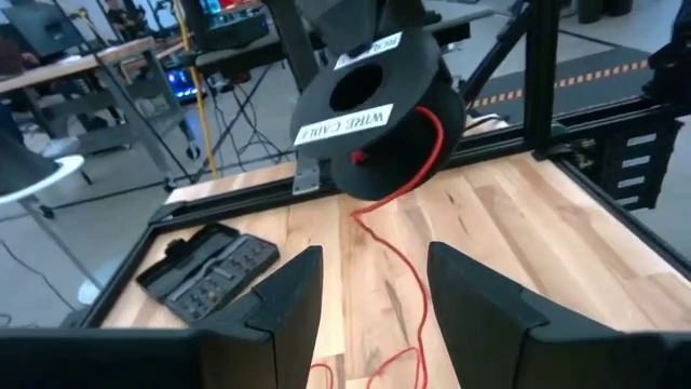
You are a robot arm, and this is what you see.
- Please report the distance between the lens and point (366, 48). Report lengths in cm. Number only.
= 15.9
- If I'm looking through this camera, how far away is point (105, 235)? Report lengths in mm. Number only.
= 2293
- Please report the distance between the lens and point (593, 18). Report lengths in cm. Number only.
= 345.6
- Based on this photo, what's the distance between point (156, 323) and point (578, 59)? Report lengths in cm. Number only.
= 335.8
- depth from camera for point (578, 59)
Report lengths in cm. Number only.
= 276.6
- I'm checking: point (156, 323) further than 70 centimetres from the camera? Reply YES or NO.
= NO
